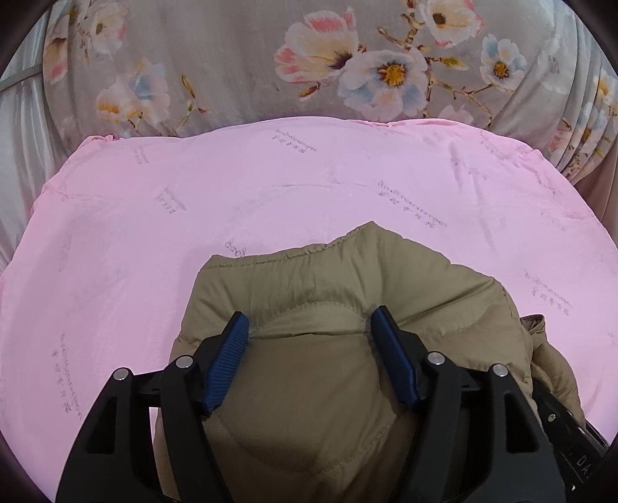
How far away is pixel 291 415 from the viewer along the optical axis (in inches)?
3.18

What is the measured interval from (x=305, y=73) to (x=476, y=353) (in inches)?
21.46

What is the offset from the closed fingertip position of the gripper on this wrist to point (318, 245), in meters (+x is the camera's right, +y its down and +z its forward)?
(0.006, -0.038, 0.005)

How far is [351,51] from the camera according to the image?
0.359 m

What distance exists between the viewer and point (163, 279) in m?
0.210

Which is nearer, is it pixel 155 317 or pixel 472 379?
pixel 472 379

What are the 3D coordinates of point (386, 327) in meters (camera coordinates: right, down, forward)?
(0.034, 0.033, 0.095)

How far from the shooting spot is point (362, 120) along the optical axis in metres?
0.507

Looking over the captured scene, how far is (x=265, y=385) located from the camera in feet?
0.303

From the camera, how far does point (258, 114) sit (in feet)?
1.603

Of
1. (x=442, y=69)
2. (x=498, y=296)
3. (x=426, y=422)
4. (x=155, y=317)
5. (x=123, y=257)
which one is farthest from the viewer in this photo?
(x=442, y=69)

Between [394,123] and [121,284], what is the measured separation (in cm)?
61.7

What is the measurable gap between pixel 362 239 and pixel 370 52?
18.87 inches

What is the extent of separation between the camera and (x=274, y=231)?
256 mm

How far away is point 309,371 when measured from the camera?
9.6cm

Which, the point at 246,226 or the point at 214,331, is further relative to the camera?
the point at 246,226

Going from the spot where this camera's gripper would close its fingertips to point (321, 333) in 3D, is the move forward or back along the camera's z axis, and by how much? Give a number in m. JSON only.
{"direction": "back", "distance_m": 0.020}

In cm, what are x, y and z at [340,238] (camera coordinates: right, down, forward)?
(1.8, -0.7, 13.7)

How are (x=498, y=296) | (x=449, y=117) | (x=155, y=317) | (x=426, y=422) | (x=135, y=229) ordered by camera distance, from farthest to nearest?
(x=449, y=117) > (x=135, y=229) > (x=155, y=317) > (x=498, y=296) > (x=426, y=422)

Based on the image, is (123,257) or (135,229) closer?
(123,257)

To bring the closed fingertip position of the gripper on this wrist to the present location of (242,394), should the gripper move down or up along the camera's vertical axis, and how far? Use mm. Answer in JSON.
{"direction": "down", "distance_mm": 29}

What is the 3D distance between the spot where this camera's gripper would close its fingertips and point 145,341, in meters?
0.147

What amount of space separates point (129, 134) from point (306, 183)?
0.578m

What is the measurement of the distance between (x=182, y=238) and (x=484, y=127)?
0.733 m

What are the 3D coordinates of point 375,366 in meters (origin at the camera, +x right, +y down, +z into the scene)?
(0.030, 0.052, 0.095)

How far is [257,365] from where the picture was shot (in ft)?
0.333

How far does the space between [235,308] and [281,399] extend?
5.6 cm
